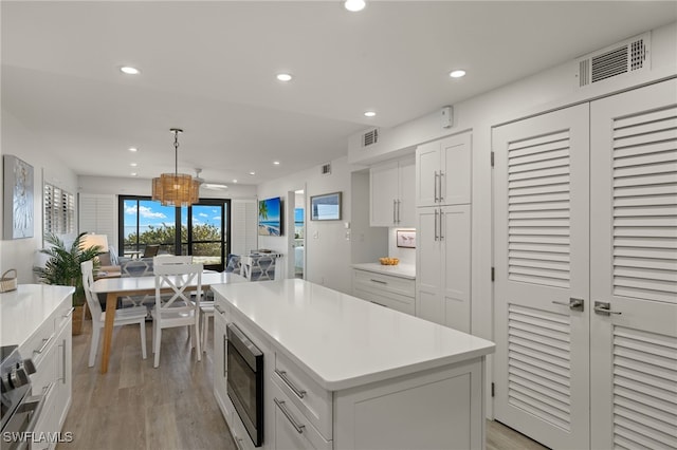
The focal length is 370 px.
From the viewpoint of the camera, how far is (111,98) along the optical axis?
3.11m

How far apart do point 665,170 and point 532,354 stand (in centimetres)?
129

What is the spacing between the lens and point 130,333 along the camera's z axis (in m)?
4.75

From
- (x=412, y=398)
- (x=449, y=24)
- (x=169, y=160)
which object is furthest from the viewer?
(x=169, y=160)

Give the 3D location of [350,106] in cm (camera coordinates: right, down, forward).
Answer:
(10, -96, 300)

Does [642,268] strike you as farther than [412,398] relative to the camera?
Yes

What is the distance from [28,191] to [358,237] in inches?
149

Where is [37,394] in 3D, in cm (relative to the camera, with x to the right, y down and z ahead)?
(-141, 80, 174)

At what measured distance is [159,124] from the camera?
12.7 feet

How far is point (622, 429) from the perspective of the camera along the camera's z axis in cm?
196

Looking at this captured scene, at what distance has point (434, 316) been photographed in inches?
126

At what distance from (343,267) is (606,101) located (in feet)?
13.0

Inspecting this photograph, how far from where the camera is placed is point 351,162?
4453 millimetres

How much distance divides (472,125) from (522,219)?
0.83 m

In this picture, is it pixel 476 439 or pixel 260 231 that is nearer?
pixel 476 439

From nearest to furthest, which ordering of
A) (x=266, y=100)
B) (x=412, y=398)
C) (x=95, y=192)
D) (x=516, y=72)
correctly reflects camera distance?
(x=412, y=398)
(x=516, y=72)
(x=266, y=100)
(x=95, y=192)

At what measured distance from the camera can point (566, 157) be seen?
2213 millimetres

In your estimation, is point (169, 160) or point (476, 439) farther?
point (169, 160)

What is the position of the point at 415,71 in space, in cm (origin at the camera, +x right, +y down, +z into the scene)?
(49, -98, 236)

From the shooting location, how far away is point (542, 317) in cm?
235

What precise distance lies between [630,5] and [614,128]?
0.59 meters

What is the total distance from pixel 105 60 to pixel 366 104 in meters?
1.78

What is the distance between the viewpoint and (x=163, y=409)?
2760 mm
